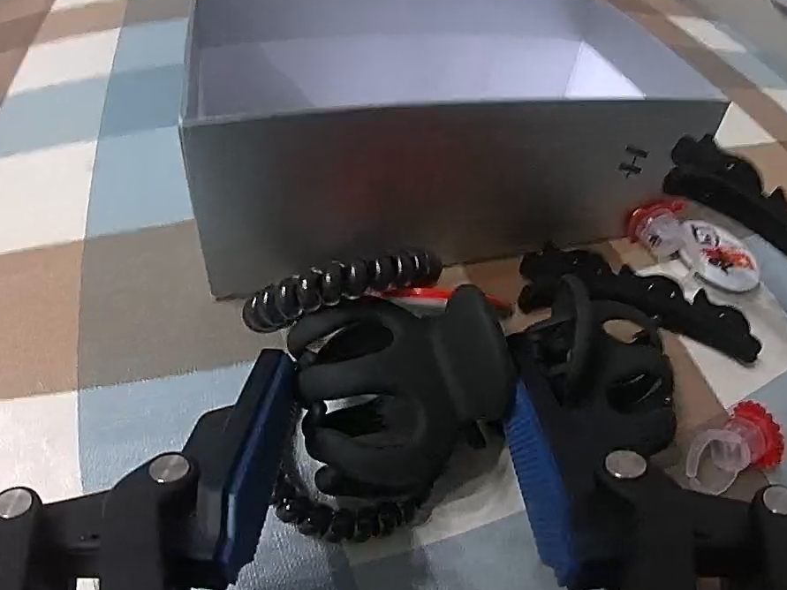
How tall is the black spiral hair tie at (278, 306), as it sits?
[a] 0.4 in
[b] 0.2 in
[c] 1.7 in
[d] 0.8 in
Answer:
[c]
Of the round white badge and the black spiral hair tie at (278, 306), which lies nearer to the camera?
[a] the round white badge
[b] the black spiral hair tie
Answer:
[b]
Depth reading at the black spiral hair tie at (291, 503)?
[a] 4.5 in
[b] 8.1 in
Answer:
[a]
